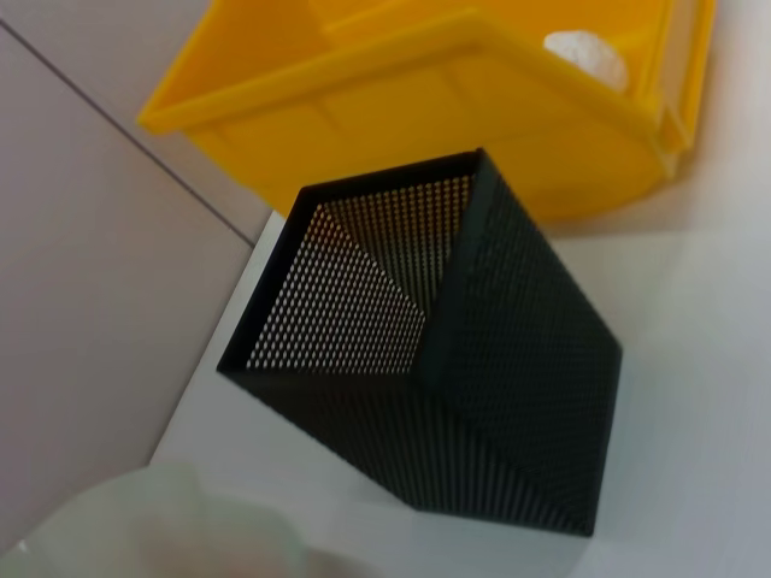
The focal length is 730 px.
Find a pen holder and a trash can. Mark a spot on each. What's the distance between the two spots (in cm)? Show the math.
Pen holder: at (421, 363), depth ~ 16.9 cm
Trash can: at (483, 110), depth ~ 26.4 cm
Offset in the image plane ~ 8.6 cm
Depth offset = 26.4 - 16.9 = 9.5 cm
Total distance = sqrt(offset in the image plane**2 + depth offset**2) = sqrt(8.6**2 + 9.5**2) = 12.8 cm
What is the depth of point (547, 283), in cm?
22.1
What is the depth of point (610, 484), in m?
0.241
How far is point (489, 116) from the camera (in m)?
0.266
